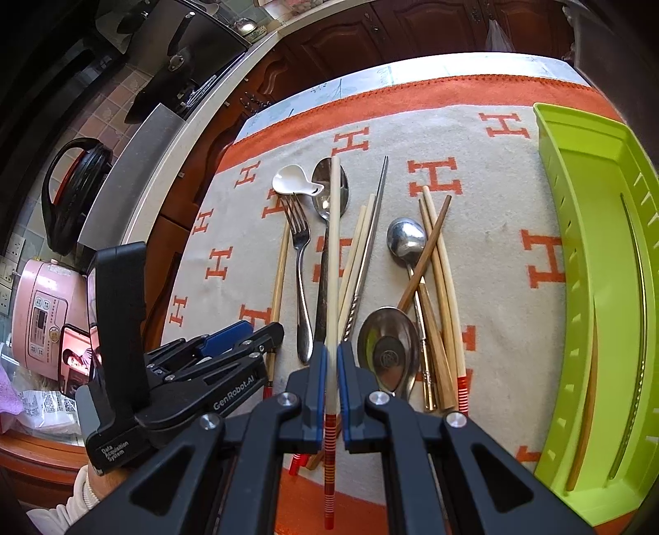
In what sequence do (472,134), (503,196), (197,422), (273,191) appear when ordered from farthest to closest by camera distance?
(273,191) → (472,134) → (503,196) → (197,422)

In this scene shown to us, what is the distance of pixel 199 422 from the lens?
62 millimetres

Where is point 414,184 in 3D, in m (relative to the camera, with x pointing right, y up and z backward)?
(0.074, 0.087, -0.199)

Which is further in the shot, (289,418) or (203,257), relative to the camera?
(203,257)

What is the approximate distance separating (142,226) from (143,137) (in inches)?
8.24

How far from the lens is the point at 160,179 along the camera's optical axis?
0.351m

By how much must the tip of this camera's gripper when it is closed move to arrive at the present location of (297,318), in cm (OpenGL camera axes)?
(-3.0, 0.6, -8.6)

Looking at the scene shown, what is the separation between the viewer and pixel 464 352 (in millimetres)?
142

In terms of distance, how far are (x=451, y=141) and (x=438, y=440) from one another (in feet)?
0.788

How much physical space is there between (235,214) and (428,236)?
259 millimetres

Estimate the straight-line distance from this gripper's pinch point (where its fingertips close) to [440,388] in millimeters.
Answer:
70

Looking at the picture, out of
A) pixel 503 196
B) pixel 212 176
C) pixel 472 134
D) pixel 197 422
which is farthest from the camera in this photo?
pixel 212 176

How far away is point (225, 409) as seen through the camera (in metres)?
0.113

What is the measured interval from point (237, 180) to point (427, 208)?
0.299 meters

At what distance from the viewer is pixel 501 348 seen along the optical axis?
5.13 inches

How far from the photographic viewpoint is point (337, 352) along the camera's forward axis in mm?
113

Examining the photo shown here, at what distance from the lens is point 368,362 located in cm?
15.3

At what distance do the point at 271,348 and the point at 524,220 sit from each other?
0.728 ft

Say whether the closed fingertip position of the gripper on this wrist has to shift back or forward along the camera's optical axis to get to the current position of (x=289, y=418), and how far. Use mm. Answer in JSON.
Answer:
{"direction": "back", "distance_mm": 57}

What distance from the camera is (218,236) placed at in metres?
0.323

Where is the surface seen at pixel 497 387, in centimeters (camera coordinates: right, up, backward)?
(10.6, -6.6, -12.3)

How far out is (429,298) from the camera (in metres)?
0.164

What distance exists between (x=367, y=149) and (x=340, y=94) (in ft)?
0.580

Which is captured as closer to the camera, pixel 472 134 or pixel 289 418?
pixel 289 418

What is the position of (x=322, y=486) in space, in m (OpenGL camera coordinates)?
(-0.007, -0.161, -0.153)

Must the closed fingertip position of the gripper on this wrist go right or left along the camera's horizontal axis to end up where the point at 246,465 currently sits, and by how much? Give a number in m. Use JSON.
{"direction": "left", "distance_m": 0.023}

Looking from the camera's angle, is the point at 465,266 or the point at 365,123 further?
the point at 365,123
